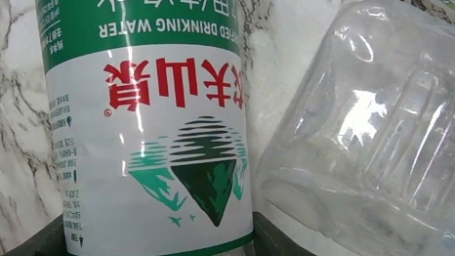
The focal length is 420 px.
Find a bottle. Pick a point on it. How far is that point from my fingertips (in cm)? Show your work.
Where the fingertips would meet: pixel (162, 219), depth ≈ 14.9 cm
Bottle: pixel (137, 2), depth ≈ 10.2 cm
Forward = object depth - fingertip depth = 10.2 - 14.9 = -4.7 cm
Right of the fingertips ≈ -0.4 cm
Down from the fingertips ≈ -5.8 cm
Straight-line distance = √(forward² + right² + down²) = √((-4.7)² + (-0.4)² + (-5.8)²) = 7.5 cm
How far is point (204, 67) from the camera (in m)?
0.11
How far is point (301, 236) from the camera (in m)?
0.16
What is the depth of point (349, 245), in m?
0.16
